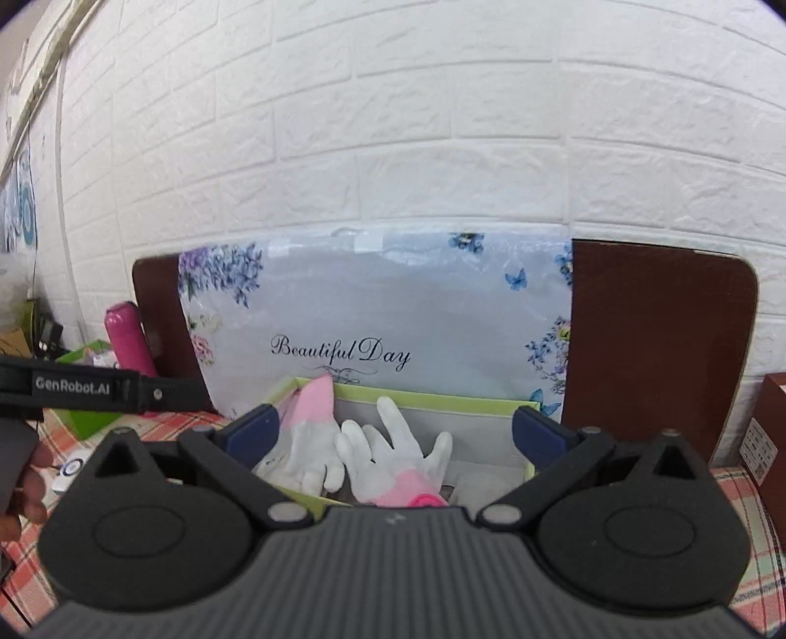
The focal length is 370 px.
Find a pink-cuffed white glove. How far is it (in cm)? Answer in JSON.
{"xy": [397, 478], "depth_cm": 29.5}
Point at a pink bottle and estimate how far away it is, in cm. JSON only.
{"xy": [124, 327], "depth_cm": 45.7}
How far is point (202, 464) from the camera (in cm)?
6.9
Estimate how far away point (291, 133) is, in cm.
34.8
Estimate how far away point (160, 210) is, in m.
0.452
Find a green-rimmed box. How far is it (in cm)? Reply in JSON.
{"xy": [97, 420], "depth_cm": 44.6}
